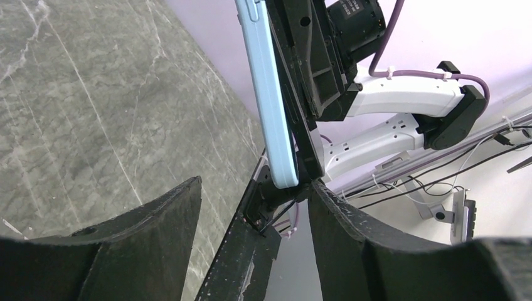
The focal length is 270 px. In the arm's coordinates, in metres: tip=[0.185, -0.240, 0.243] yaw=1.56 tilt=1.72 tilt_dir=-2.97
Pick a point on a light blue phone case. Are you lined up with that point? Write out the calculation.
Light blue phone case: at (280, 162)
Spot straight below the gripper: (254, 183)
Offset right in the image ≈ -0.006 m, ignoring height (the point only appears right of the landing spot because of the viewpoint)
Offset up in the image ≈ -0.005 m, ignoring height (the point only appears above the landing spot because of the viewpoint)
Image right, in the arm's axes = (cos(yaw), sin(yaw)) = (cos(1.56), sin(1.56)) = (0.011, 1.000)
Image up, in the arm's axes = (-sin(yaw), cos(yaw)) = (-1.000, 0.011)
Move = offset right * image right + offset up * image up = -0.006 * (0.011, 1.000) + (-0.005) * (-1.000, 0.011) = (0.005, -0.006) m
New position = tip + move = (0.185, -0.240) + (0.005, -0.006) = (0.190, -0.246) m
Length of the move = sqrt(0.005^2 + (-0.006)^2) = 0.008 m
Lined up (within 0.02 m)? 0.008 < 0.02, so yes
